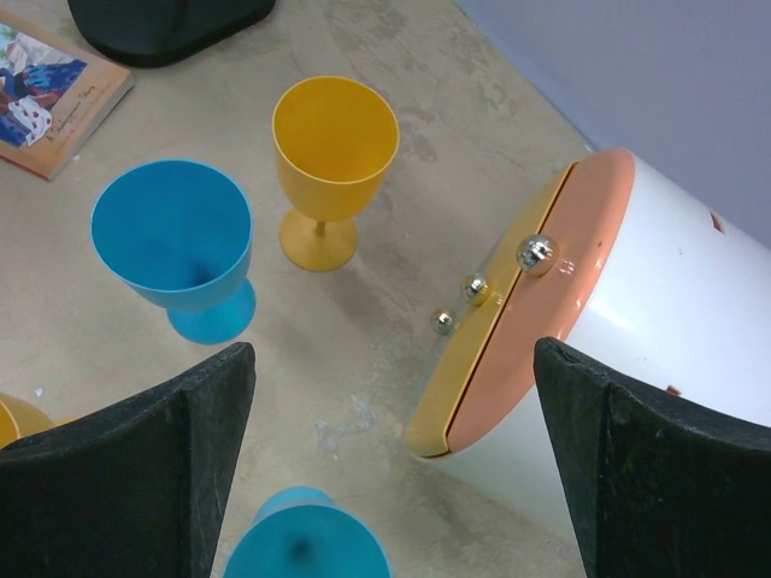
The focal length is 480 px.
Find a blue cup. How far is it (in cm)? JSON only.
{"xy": [172, 219], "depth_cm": 31.5}
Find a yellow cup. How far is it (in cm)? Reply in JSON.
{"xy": [335, 129], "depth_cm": 35.4}
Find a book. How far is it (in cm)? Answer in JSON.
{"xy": [60, 89], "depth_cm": 43.7}
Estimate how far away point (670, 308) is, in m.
0.214
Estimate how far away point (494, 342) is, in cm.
26.6
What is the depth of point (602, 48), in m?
0.524
